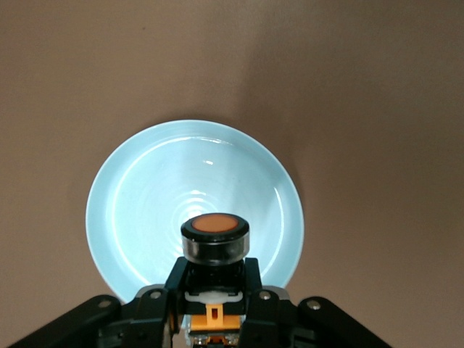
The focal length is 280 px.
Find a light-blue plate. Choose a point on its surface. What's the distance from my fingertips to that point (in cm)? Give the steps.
Where the fingertips would meet: pixel (216, 283), depth ≈ 16.4 cm
Light-blue plate: pixel (179, 170), depth ≈ 24.3 cm
Ahead = object depth − fingertip depth = 24.3 − 16.4 = 7.9 cm
Right of the fingertips ≈ -3.7 cm
Down from the fingertips ≈ -6.8 cm
Straight-line distance = √(ahead² + right² + down²) = √(7.9² + (-3.7)² + (-6.8)²) = 11.1 cm
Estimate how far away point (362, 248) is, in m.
0.257
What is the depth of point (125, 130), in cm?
24.3
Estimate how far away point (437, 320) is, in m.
0.267
